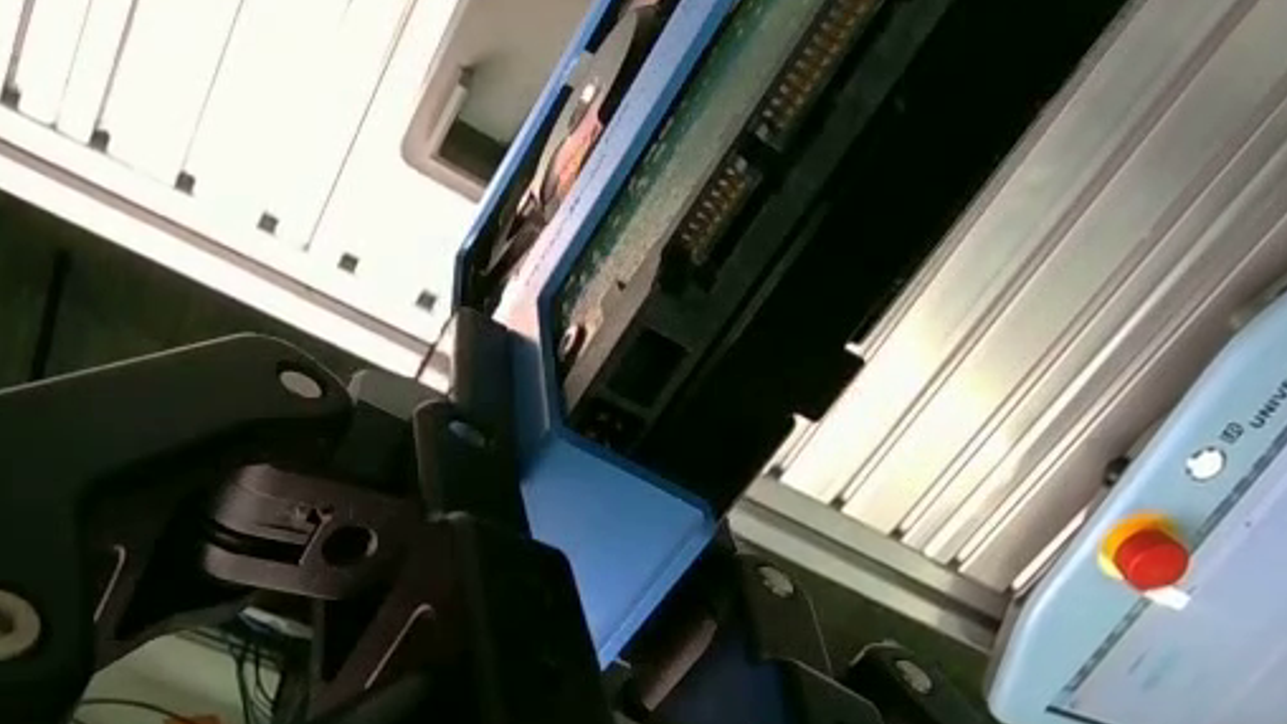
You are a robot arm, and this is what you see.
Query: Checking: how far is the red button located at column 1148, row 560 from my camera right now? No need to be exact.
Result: Approximately 18 in.
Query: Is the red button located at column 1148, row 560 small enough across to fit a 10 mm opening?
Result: no
